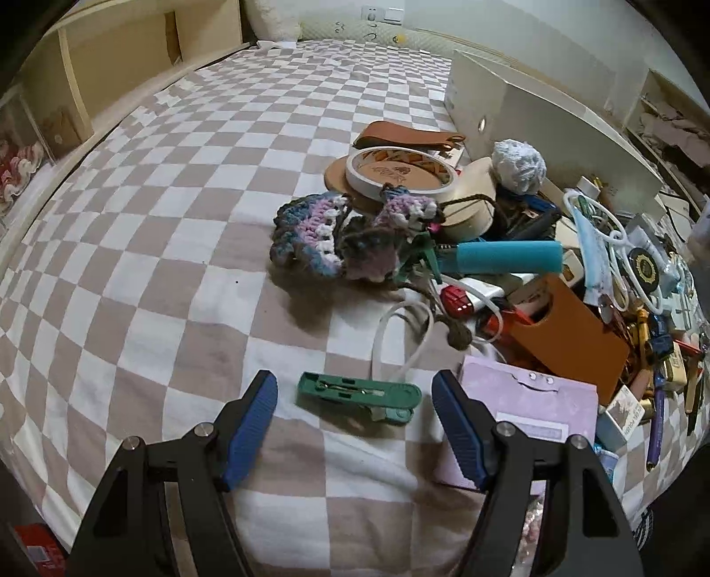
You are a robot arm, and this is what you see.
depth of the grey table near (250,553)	not in the image
Distance (the point at (282,172), the green clip near (358,396))	18.5 centimetres
